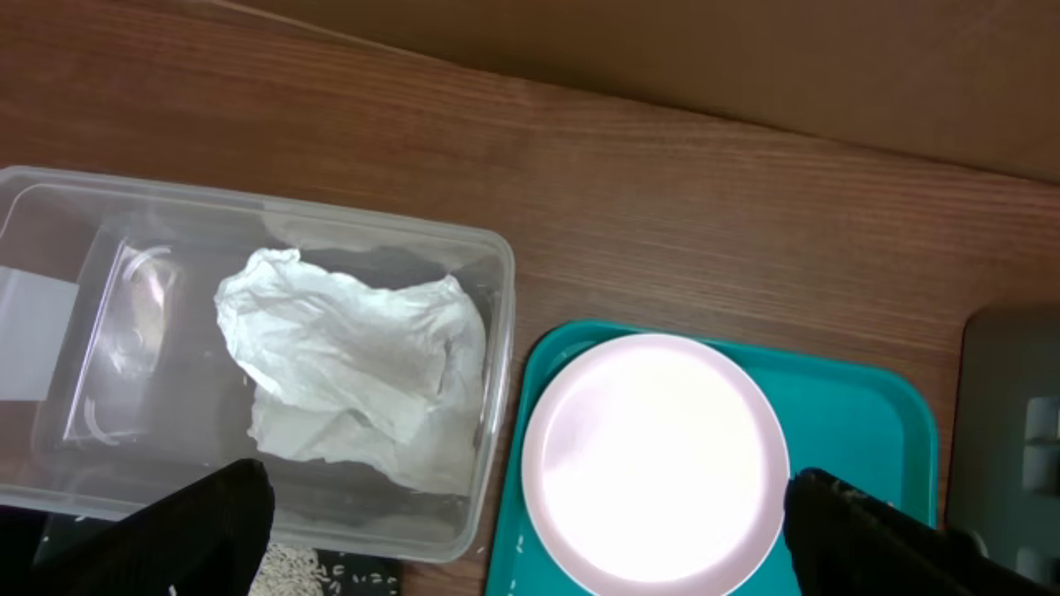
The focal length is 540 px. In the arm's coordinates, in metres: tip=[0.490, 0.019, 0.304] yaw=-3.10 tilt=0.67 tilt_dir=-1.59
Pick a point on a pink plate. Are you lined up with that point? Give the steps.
Pink plate: at (656, 449)
Spot straight below the gripper: (507, 432)
Gap right in the picture: about 0.110 m
Gap up in the picture: about -0.012 m
Picture right, in the arm's axes = (cos(yaw), sin(yaw)) = (cos(-3.10), sin(-3.10)) = (-0.999, -0.042)
Picture up, in the arm's axes = (-sin(yaw), cos(yaw)) = (0.042, -0.999)
Move = gap right * picture right + gap up * picture up = 0.110 * (-0.999, -0.042) + (-0.012) * (0.042, -0.999) = (-0.110, 0.007) m
New position = tip + move = (0.490, 0.019) + (-0.110, 0.007) = (0.380, 0.026) m
Distance to move = sqrt((-0.110)^2 + 0.007^2) = 0.110 m
Lined up (within 0.02 m)? 0.110 >= 0.02, so no
